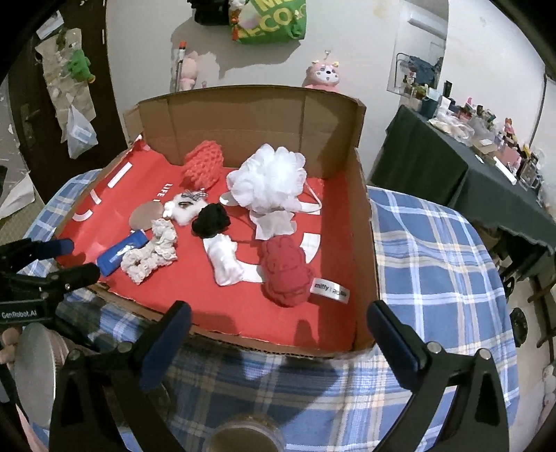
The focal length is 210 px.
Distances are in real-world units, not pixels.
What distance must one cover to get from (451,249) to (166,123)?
1.576ft

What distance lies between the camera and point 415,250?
22.6cm

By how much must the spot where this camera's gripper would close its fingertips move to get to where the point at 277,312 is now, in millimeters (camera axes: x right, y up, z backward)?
(-2, -27, -55)

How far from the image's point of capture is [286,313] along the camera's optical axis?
0.184 metres

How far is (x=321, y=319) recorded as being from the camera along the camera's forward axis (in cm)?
18.0

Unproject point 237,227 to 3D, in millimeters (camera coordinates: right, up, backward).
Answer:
(-49, 16, -246)

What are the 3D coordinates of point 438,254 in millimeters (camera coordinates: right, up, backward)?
(216, -17, -228)

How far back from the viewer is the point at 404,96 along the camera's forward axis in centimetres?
78.2

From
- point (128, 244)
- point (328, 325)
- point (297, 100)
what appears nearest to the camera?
point (328, 325)

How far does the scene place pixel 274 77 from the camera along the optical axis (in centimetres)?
85.4

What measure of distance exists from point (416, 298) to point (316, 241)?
0.135 meters

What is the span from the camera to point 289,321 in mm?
179

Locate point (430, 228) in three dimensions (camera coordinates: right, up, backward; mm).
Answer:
(224, 19, -258)

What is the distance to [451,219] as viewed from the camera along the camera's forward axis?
0.886 feet

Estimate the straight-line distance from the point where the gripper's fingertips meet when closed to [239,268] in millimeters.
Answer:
69

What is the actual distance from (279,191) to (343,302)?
0.130m

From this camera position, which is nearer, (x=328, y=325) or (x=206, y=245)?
(x=328, y=325)

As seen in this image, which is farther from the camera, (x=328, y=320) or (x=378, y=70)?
(x=378, y=70)

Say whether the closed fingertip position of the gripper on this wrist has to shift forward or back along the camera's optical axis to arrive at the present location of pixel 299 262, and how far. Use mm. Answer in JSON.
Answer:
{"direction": "forward", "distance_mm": 53}

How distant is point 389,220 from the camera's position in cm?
25.9

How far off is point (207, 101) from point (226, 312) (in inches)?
10.91

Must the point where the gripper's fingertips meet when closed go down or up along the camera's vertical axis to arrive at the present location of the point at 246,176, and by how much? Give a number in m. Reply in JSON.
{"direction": "up", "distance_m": 0.108}

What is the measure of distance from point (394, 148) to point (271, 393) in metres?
1.164

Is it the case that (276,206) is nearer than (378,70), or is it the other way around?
(276,206)

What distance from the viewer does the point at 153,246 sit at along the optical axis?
204mm

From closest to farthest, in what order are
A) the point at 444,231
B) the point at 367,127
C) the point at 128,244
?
the point at 128,244, the point at 444,231, the point at 367,127

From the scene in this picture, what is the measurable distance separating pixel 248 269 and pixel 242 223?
0.213 feet
